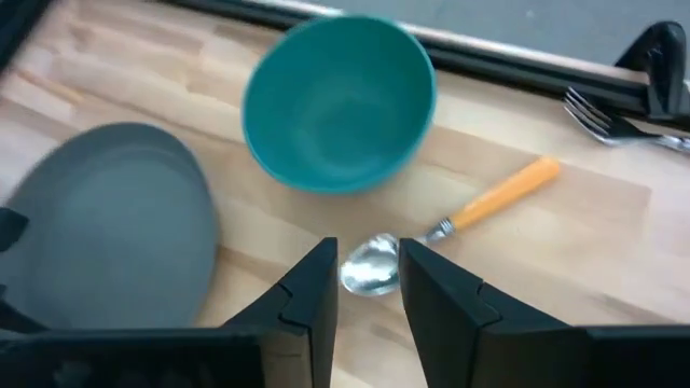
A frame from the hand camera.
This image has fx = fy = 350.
If a banner gradually covered the image from the bottom up, which of the orange-handled spoon @ 464,220 or the fork @ 618,129 would be hidden first?
Answer:
The orange-handled spoon.
Relative to the gripper in the camera image, which side does the orange-handled spoon @ 464,220 leave unoccupied, left or right?
Answer:
Left.
To correct an aim that landed on the fork @ 618,129 when the orange-handled spoon @ 464,220 was the target, which way in the image should it move, right or left?
Answer:
Left.
